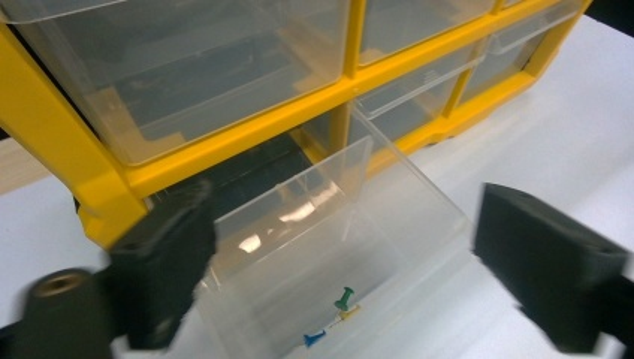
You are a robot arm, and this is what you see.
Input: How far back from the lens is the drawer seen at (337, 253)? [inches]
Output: 9.7 inches
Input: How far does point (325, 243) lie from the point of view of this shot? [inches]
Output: 9.9 inches
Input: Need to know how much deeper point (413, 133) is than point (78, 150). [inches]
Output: 6.8 inches
